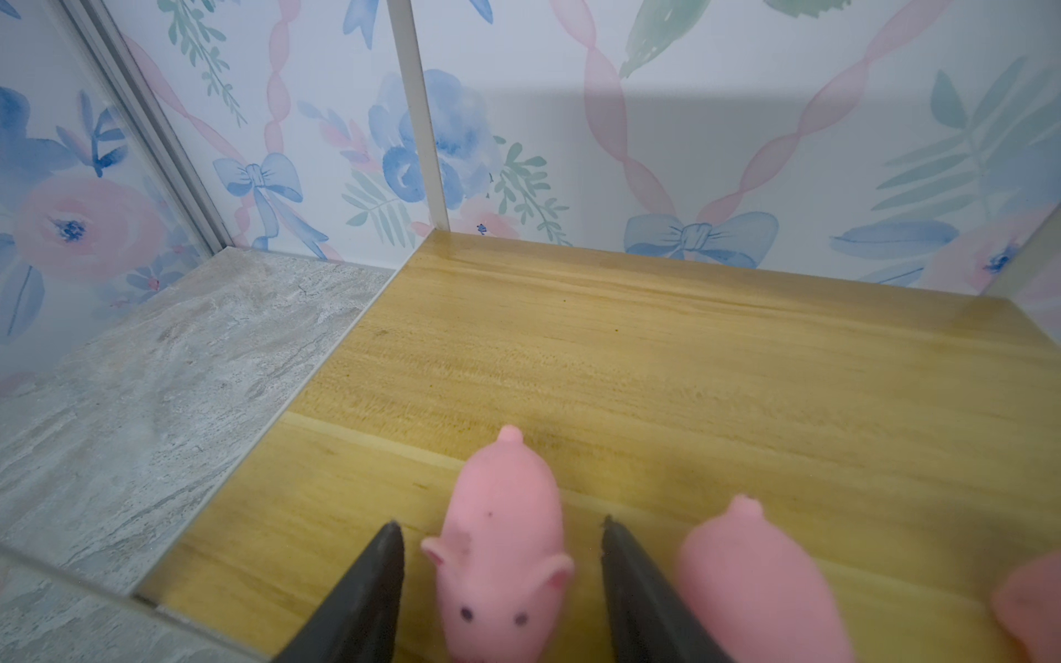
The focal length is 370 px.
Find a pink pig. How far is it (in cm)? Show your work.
Pixel: (506, 567)
Opposite edges: (433, 561), (563, 535)
Span in the image = sqrt((563 - 433)**2 + (561 - 535)**2) = 133 px
Real span ~ 3.0 cm
Depth = focal length * real span / span in the image = 370 * 3.0 / 133 = 8.3 cm
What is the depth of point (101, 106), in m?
0.459
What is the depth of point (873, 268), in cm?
36.3
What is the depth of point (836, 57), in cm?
28.4
